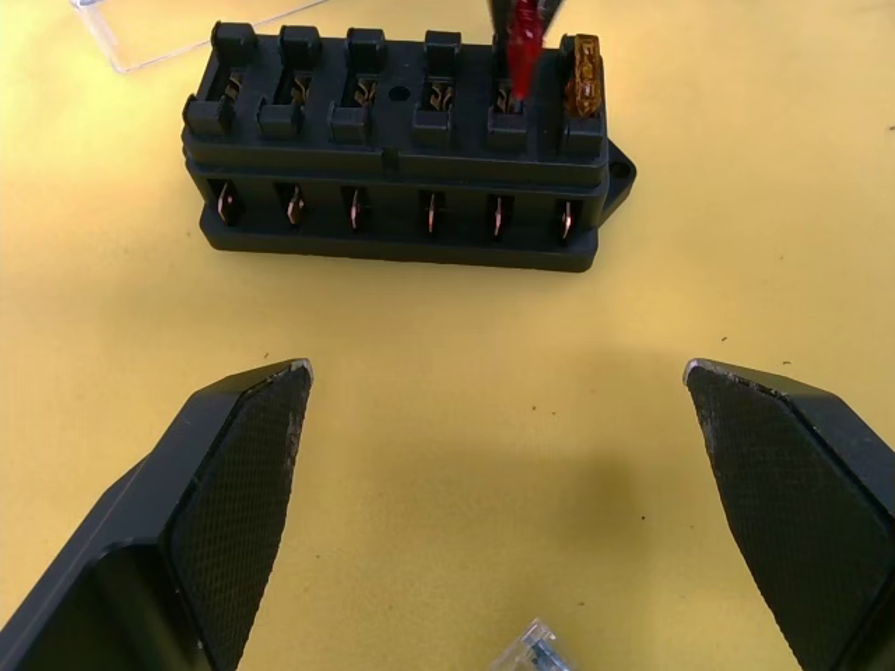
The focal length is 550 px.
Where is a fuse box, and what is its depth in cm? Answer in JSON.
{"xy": [406, 155], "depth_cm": 10.7}
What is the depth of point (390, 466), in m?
0.11
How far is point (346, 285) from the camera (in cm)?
12.7
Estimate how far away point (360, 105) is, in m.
0.12
